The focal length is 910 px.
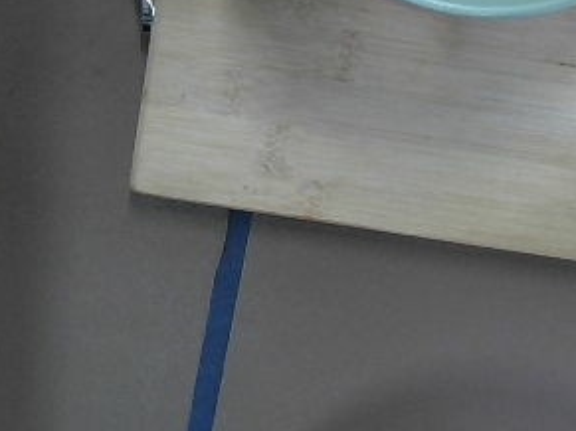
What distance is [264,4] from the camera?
12.78 inches

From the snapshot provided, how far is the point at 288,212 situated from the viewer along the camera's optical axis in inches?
13.49

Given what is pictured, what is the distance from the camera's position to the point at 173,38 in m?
0.324

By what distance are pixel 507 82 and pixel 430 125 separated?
0.108 ft

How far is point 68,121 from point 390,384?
0.528ft

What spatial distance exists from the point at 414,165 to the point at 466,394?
9.6 cm

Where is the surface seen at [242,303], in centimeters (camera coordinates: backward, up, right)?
(-35.5, -3.4, -1.8)

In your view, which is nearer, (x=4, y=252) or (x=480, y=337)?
(x=4, y=252)

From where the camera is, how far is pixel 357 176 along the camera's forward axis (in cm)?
34.2

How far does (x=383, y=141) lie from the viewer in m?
0.340

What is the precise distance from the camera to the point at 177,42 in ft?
1.065

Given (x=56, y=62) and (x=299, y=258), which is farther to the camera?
(x=299, y=258)

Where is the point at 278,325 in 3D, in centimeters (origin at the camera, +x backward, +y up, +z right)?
(-35.9, -4.2, -0.4)

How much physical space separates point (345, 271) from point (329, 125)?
58mm

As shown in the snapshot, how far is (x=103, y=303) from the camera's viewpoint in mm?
351

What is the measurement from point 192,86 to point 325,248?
81 mm

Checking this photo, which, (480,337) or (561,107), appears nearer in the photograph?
(561,107)

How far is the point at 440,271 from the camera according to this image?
1.177ft

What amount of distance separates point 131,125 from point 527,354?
17.8cm

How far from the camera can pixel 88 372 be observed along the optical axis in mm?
356

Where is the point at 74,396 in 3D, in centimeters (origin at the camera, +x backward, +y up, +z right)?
(-35.8, -6.9, -8.2)
